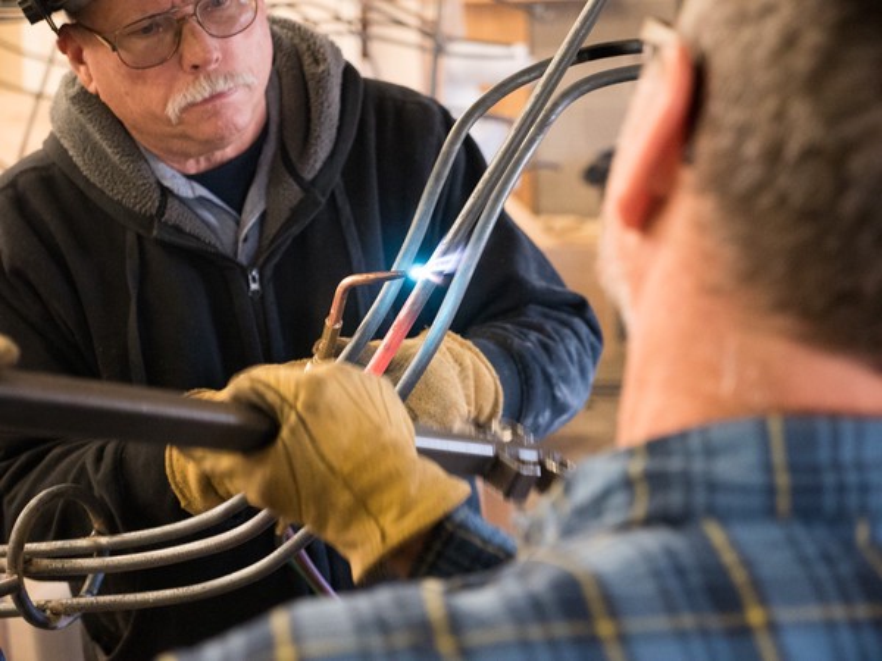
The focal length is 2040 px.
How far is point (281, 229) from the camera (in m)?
2.087
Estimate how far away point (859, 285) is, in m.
1.122
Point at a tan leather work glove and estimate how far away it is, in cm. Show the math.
Pixel: (337, 460)
Edge pixels: (219, 392), (440, 519)
Span in the image = sqrt((440 - 219)^2 + (519 - 392)^2) = 255 px
True span ≈ 18.1 cm
Distance = focal length * true span / span in the image = 2040 * 18.1 / 255 = 144.8 cm
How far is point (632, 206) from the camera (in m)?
1.179
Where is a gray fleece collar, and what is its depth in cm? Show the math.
Pixel: (127, 160)
Edge pixels: (71, 154), (338, 90)
Span in the image = sqrt((338 - 71)^2 + (154 - 90)^2) = 275 px
True span ≈ 28.6 cm
Distance = focal length * true span / span in the image = 2040 * 28.6 / 275 = 212.2 cm
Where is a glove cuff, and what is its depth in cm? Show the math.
Pixel: (403, 517)
Edge pixels: (349, 561), (459, 478)
Span in the image = sqrt((459 - 349)^2 + (561 - 478)^2) = 138 px
True span ≈ 9.7 cm
Distance = focal length * true span / span in the image = 2040 * 9.7 / 138 = 143.4 cm
